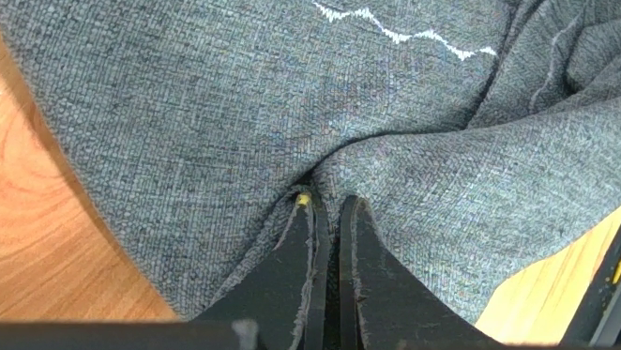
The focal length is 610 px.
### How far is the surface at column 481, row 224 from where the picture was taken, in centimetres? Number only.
16.1

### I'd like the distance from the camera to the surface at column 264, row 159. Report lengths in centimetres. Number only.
15.2

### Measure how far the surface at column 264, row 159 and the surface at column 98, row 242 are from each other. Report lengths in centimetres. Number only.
4.3

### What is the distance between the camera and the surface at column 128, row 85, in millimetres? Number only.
137

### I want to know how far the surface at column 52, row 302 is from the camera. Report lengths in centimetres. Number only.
13.5

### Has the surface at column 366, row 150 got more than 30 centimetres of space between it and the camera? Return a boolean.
false

